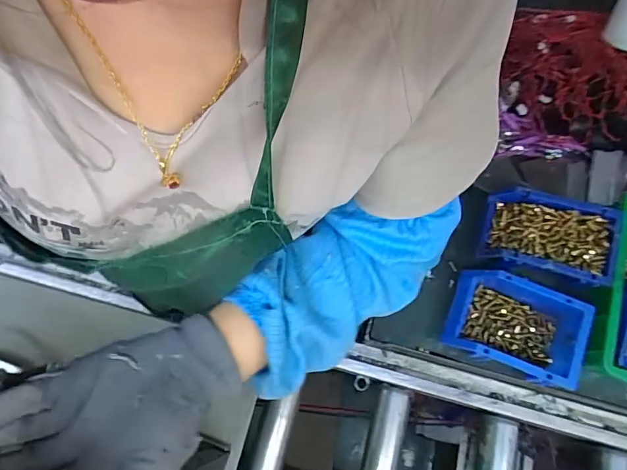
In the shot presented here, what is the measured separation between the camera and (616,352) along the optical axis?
0.540m

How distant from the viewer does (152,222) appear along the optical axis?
26.9 cm

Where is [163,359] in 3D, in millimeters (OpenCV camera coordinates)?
(-96, 79, 294)

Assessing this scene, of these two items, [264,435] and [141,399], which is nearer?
[141,399]

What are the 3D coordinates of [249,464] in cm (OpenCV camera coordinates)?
(-8.8, 31.3, 62.7)

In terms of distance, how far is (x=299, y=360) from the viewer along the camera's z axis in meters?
0.321

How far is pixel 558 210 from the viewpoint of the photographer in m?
0.593

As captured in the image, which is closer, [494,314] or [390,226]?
[390,226]

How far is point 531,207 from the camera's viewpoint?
0.602 m

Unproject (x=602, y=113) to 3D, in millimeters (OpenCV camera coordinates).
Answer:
(405, -170, 643)

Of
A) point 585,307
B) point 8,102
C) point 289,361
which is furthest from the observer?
point 585,307

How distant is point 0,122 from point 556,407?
681mm

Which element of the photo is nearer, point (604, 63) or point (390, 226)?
point (390, 226)

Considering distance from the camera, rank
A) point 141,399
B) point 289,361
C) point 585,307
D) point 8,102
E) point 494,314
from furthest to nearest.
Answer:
1. point 494,314
2. point 585,307
3. point 289,361
4. point 141,399
5. point 8,102

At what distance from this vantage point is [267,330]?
0.996 feet

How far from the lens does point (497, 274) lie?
1.892 feet

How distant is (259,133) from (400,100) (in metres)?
0.072

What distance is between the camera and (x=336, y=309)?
332 millimetres

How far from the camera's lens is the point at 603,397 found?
599mm

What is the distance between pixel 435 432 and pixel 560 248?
0.741 m

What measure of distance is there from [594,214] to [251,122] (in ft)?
1.746

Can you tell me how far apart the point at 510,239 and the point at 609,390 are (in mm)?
229

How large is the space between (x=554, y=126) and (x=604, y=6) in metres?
0.272
